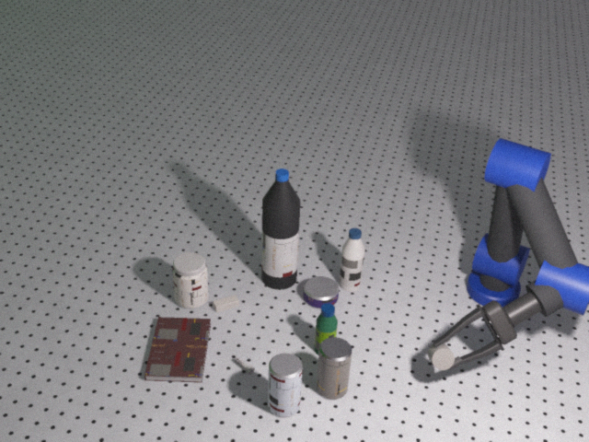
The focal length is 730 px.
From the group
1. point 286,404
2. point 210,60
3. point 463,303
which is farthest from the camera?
point 210,60

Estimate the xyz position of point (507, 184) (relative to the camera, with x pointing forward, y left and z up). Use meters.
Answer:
(1.489, -0.434, 0.074)

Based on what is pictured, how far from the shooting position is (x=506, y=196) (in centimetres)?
153.0

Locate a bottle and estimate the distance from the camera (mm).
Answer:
(352,261), 1726 mm

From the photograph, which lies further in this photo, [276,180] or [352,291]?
[352,291]

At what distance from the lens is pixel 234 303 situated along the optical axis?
1.72m

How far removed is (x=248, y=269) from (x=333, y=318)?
35.6 cm

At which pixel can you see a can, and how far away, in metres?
(284, 385), 1.410 metres

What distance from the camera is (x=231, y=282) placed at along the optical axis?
1795mm

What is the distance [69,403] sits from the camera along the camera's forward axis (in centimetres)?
148.0

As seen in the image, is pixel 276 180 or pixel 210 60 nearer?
pixel 276 180

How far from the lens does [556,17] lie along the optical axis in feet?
10.91

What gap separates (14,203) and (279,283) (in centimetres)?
81.0

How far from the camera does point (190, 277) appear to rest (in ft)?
5.44

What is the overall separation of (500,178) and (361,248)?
37.9 cm

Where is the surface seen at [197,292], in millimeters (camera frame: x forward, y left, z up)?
(1685, 224, -164)

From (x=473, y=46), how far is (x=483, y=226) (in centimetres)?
127.3

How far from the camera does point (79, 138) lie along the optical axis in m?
2.32

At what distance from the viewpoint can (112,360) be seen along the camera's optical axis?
157.8 centimetres
